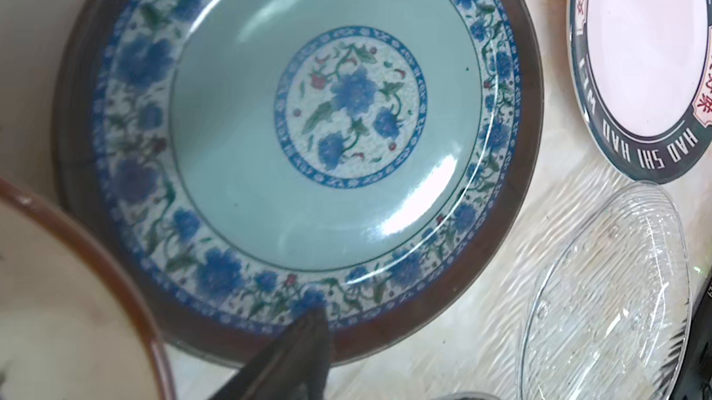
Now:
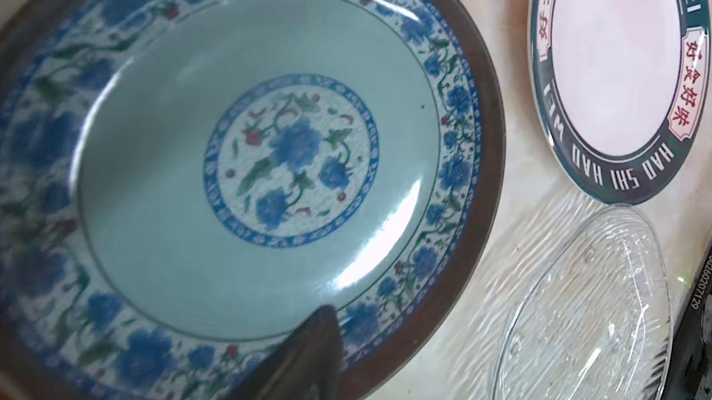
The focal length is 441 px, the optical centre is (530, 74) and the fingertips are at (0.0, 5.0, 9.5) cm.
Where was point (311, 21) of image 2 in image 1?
out of view
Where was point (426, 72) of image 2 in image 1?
[471, 36]
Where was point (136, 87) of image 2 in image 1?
[220, 23]
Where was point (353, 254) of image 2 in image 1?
[400, 201]
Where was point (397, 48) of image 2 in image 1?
[447, 11]
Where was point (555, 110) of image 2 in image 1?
[588, 85]
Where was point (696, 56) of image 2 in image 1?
out of view
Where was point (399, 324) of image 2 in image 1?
[440, 272]
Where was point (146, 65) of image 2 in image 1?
[230, 3]
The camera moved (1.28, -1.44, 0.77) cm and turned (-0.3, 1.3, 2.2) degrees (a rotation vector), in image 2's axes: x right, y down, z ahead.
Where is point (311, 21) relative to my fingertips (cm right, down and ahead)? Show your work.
Same point in image 1: out of view, so can't triangulate
Depth ≈ 14.5 cm
Right of the camera = (x - centre x) × depth / focal length = (311 - 530) × 14.5 / 441 = -7.2 cm
Down from the camera = (y - centre y) × depth / focal length = (21 - 74) × 14.5 / 441 = -1.7 cm
From the fingertips = (right, down, depth) - fingertips = (-7.2, -1.7, 14.5) - (0.0, 5.0, 9.5) = (-7.2, -6.7, 5.0) cm
Between the fingers? no
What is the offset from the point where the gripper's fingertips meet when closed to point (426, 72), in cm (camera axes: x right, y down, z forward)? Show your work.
Same point in image 1: (471, 36)
Lens distortion: small
With the camera's turn undone = (471, 36) rotated by (0.3, -1.3, -2.2) degrees = (459, 36)
Disparity in y = 36 - 72 = -36 px
Pixels from centre = 36 - 74 = -38 px
Depth = (focal length × move down - pixels from centre × move ahead) / disparity = (441 × (-1.44) - (-38) × 0.77) / (-36) = (-635.04 - (-29.26)) / (-36) = -605.78 / (-36) = 16.8 cm
Right of the camera = (x - centre x) × depth / focal length = (426 - 530) × 16.8 / 441 = -4.0 cm
Down from the camera = (y - centre y) × depth / focal length = (72 - 74) × 16.8 / 441 = -0.1 cm
From the fingertips = (right, down, depth) - fingertips = (-4.0, -0.1, 16.8) - (0.0, 5.0, 9.5) = (-4.0, -5.1, 7.3) cm
Between the fingers? no
